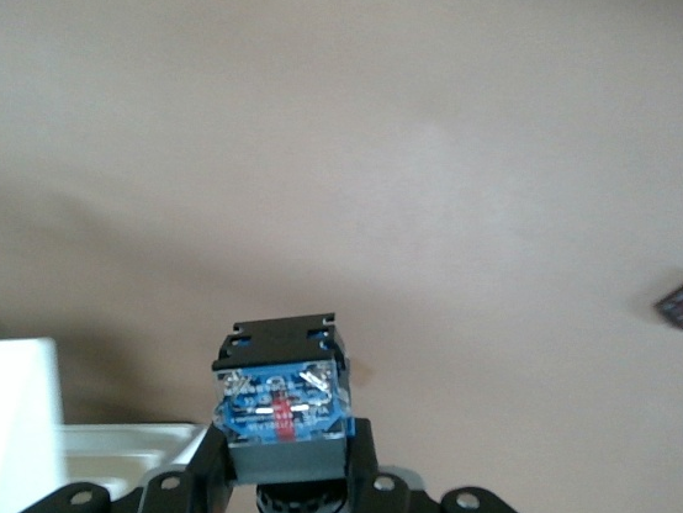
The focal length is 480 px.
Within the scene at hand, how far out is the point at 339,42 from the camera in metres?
0.463

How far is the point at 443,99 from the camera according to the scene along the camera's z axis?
45.9 cm

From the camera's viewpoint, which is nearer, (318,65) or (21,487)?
(21,487)

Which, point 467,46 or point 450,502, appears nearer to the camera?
point 450,502

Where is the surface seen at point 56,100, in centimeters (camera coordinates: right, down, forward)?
(-29.5, -16.1, 48.4)

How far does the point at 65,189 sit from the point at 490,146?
431 mm

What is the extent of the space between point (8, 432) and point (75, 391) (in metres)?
0.257

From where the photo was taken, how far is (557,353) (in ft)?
1.521

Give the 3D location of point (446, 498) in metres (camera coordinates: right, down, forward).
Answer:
(0.025, 0.057, 0.110)

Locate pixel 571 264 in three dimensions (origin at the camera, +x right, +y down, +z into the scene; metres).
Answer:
(0.218, 0.008, 0.459)

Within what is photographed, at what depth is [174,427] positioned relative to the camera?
485mm

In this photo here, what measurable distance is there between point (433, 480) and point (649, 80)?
0.431 meters

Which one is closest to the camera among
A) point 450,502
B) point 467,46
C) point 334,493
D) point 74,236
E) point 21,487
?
point 450,502

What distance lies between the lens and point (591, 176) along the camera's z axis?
45.4 centimetres

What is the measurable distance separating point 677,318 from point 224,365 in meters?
0.461

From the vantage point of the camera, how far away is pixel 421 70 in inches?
18.07

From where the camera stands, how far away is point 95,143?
1.588 ft

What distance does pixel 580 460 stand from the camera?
467 millimetres

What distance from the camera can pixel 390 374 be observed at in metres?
0.476

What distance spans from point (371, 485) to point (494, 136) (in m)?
0.406

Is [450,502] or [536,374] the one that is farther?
[536,374]

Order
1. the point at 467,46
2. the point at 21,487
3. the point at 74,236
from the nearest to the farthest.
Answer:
1. the point at 21,487
2. the point at 467,46
3. the point at 74,236

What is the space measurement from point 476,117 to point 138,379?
43.2 cm
